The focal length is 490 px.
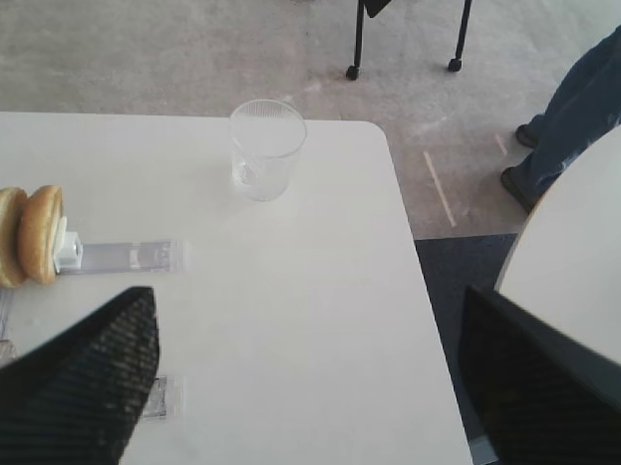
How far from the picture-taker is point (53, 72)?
67.91 inches

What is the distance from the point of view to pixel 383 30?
84.60 inches

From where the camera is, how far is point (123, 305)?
106 millimetres

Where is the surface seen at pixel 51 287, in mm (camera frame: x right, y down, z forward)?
(-266, 56, 506)

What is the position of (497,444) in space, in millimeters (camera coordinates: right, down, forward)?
(39, 45, 105)

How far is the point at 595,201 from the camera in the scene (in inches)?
29.93

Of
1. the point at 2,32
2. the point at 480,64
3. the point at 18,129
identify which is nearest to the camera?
the point at 18,129

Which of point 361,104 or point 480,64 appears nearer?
point 361,104

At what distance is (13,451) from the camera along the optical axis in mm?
66

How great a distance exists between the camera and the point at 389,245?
599 mm

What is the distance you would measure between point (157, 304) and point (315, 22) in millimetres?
1878

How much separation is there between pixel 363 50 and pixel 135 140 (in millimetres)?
1648

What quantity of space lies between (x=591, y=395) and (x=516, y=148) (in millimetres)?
2000

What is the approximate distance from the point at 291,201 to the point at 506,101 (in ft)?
5.665

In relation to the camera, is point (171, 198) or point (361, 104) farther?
point (361, 104)

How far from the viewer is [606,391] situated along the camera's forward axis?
7.3 cm

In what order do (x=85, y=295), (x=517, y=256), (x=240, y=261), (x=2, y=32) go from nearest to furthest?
1. (x=85, y=295)
2. (x=240, y=261)
3. (x=517, y=256)
4. (x=2, y=32)

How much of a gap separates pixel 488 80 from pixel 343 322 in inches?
73.35

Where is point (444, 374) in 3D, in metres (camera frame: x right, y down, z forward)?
(0.143, 0.152, 0.528)

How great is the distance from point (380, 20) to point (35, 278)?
2.074m

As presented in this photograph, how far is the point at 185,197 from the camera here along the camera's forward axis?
1.922ft

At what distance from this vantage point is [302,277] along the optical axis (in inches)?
21.94

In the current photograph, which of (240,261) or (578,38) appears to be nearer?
(240,261)
